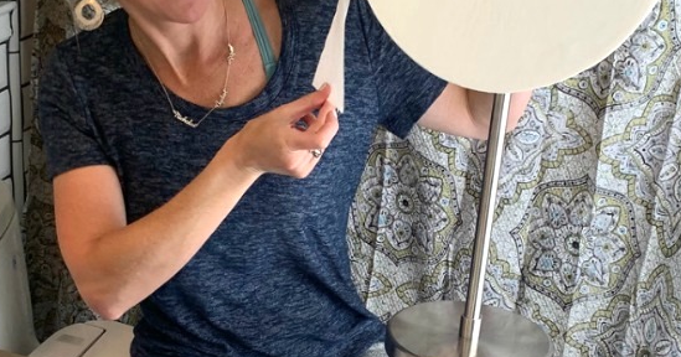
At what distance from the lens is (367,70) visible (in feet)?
4.32

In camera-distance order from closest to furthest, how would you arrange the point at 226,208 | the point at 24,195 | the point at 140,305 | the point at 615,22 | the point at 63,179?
the point at 615,22 < the point at 226,208 < the point at 63,179 < the point at 140,305 < the point at 24,195

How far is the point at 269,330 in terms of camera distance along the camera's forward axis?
135cm

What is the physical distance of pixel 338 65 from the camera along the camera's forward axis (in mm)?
893

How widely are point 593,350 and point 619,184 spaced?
0.88ft

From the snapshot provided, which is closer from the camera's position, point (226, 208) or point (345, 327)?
point (226, 208)

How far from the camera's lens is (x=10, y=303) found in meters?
1.54

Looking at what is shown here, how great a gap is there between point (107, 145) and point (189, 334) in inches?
10.0

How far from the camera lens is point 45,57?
5.73ft

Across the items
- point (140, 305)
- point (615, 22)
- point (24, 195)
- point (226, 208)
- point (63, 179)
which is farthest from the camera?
point (24, 195)

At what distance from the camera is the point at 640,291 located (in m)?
1.54

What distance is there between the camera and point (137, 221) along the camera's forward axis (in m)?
1.18

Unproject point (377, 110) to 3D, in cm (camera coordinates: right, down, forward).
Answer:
(5, -8, 135)

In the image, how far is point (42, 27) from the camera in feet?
5.67

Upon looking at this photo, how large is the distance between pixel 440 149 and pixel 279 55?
14.3 inches

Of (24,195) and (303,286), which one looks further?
(24,195)

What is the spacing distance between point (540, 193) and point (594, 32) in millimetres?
856

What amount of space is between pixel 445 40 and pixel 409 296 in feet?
3.21

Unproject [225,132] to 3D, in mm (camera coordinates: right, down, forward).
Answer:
(-133, -54, 1269)

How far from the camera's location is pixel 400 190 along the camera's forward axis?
1.63 meters

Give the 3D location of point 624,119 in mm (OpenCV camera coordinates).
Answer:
(383, -79, 1469)

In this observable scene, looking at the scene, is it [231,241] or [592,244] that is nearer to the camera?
[231,241]

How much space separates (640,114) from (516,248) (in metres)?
0.27
